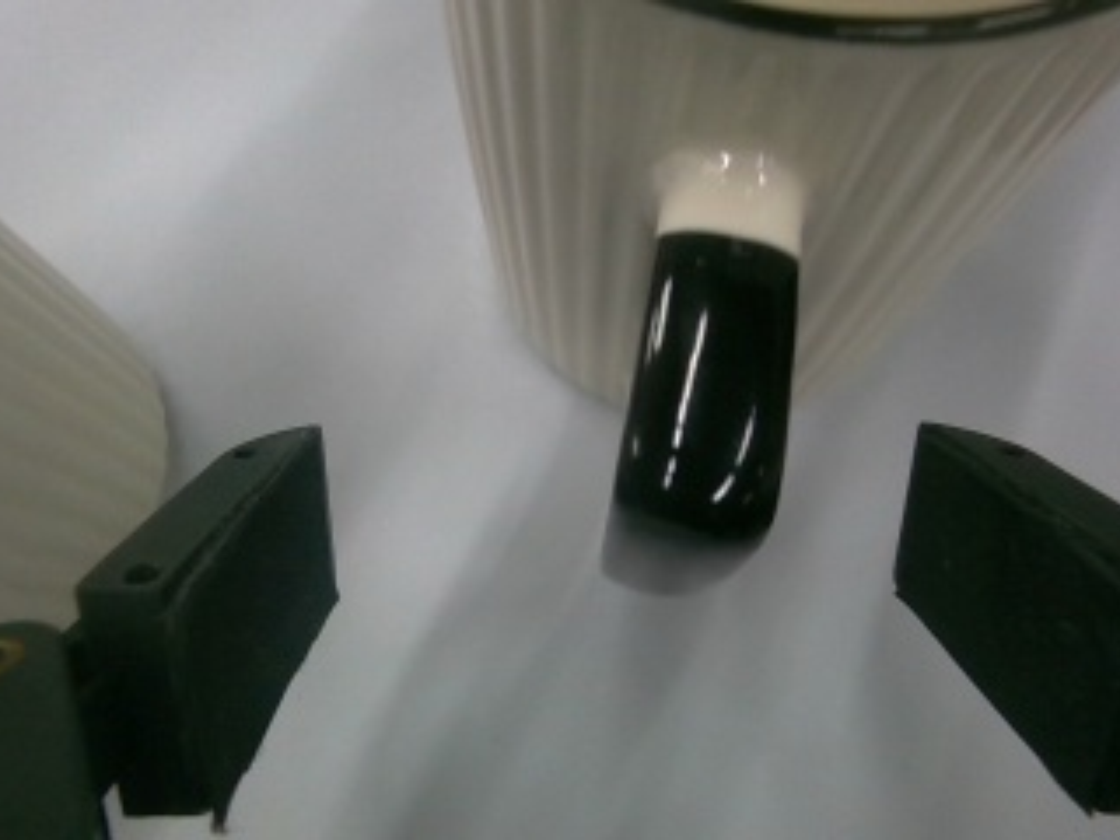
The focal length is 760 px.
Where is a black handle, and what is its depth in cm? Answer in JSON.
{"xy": [698, 467], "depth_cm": 6.6}
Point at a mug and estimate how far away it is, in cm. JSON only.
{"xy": [750, 159], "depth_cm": 7.4}
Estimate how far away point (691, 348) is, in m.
0.068
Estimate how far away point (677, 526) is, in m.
0.066
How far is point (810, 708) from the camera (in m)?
0.133
